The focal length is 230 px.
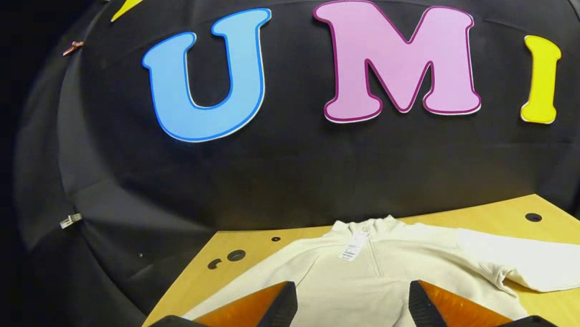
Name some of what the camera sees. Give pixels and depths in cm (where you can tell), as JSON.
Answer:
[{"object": "garment", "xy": [355, 307], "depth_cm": 30.4}, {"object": "worktop", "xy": [563, 311]}, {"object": "sleeve", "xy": [542, 264]}]

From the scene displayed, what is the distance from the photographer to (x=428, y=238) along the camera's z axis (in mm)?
408

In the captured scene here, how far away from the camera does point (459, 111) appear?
393 millimetres

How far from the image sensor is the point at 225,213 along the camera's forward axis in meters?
0.67

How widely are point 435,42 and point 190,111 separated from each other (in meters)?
0.56

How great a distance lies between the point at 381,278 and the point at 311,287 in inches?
5.63

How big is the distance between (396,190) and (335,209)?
0.17 m

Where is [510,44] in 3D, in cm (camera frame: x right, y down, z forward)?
(49.5, -36.8, 29.1)

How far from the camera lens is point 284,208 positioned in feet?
2.03

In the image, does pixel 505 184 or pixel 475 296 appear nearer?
pixel 475 296

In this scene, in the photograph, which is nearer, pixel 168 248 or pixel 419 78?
pixel 419 78

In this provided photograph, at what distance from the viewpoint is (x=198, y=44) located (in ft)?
1.46

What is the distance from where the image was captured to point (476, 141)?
412 mm

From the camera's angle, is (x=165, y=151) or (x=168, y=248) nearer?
(x=165, y=151)

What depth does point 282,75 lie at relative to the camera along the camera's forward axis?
0.45 meters

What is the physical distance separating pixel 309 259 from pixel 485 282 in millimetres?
390

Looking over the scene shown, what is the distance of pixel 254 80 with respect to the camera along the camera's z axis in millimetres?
457

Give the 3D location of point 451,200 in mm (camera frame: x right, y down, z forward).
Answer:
(432, 112, 503)
